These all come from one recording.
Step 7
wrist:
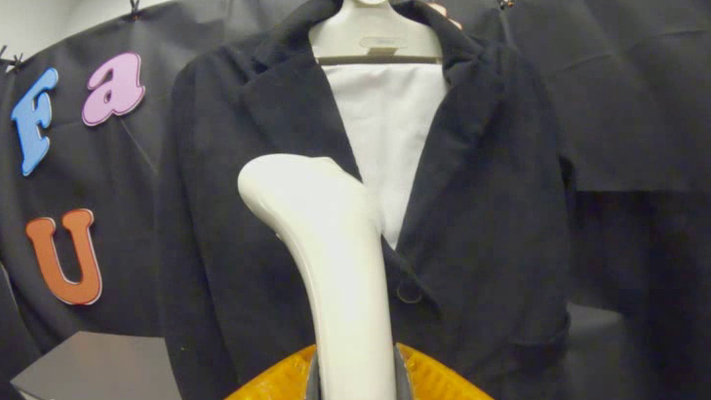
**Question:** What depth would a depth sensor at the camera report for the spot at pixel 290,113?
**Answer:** Maybe 23.6cm.

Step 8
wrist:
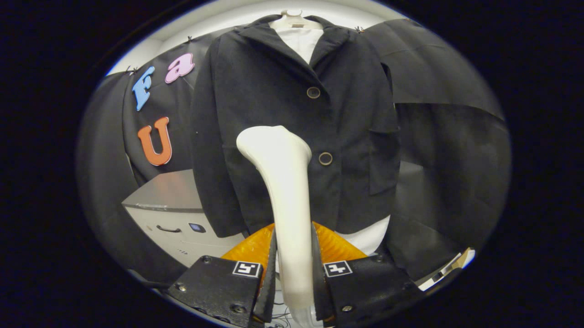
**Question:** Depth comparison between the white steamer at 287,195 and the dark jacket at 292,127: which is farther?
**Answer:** The dark jacket lies farther out.

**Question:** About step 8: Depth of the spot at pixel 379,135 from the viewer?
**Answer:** 23.8cm or so.

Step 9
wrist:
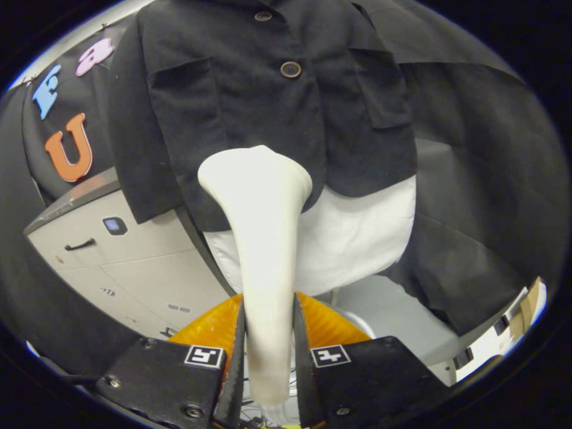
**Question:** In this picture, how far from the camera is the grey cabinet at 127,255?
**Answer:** I'd estimate 27.8cm.

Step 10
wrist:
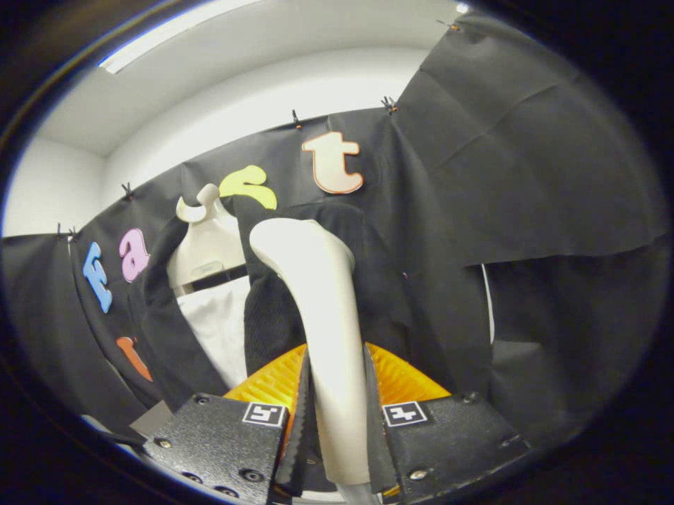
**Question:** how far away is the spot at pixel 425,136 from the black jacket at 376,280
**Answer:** Estimated: 62.7cm.

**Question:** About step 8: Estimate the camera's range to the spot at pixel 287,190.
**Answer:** The spot at pixel 287,190 sits about 12.7cm away.

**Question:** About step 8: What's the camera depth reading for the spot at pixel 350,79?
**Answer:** Roughly 21.3cm from the viewpoint.

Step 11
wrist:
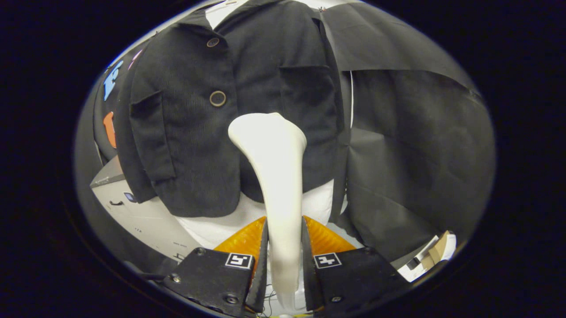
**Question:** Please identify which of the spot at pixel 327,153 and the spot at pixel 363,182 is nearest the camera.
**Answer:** The spot at pixel 327,153, by the look of it.

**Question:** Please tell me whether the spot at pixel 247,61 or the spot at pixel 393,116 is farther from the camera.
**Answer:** The more distant is the spot at pixel 393,116.

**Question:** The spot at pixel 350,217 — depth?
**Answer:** Somewhere near 94.1cm.

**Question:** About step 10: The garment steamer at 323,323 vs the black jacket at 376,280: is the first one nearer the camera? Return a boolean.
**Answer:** true

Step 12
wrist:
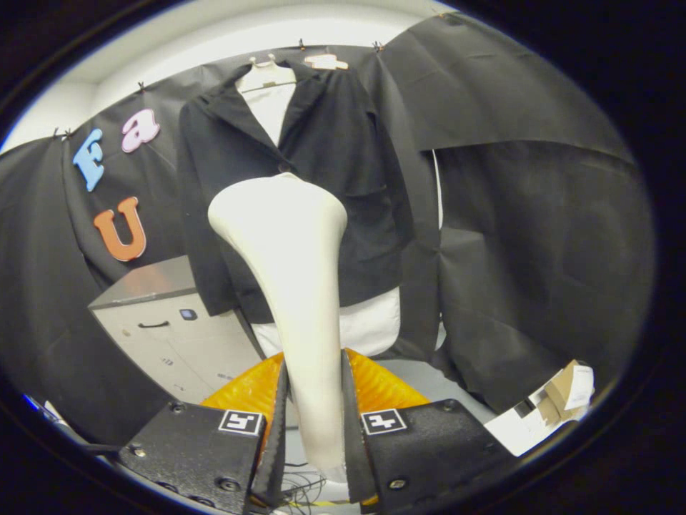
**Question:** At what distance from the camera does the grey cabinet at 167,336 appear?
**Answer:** I'd estimate 43.5cm.

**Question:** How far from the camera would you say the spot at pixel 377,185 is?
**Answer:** 43.6cm or so.

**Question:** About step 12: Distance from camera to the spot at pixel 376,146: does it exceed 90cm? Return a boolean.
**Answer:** false

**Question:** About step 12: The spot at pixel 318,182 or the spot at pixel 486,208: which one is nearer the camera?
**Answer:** Should be the spot at pixel 318,182.

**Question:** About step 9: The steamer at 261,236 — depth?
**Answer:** Depth: 12.9cm.

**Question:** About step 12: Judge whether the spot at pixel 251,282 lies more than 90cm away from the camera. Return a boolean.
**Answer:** false

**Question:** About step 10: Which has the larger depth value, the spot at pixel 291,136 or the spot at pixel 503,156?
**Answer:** The spot at pixel 291,136, by depth.

